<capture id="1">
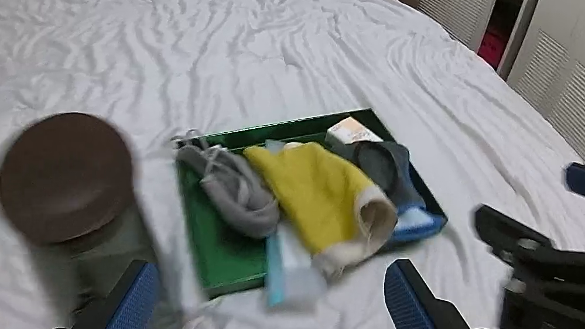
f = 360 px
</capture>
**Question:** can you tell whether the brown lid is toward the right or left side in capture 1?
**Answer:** left

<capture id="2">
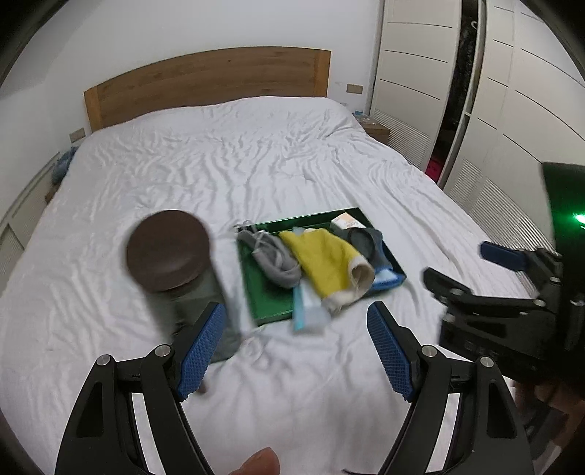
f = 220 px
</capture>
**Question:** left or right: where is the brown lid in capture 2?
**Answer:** left

